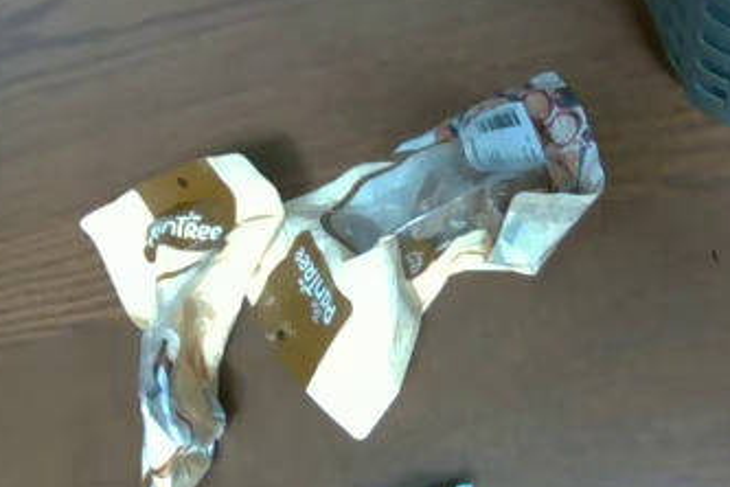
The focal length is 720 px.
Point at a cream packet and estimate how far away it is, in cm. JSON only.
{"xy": [489, 187], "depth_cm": 36.6}
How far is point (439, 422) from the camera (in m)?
0.395
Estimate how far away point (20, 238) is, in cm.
52.1
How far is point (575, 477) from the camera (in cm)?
36.7
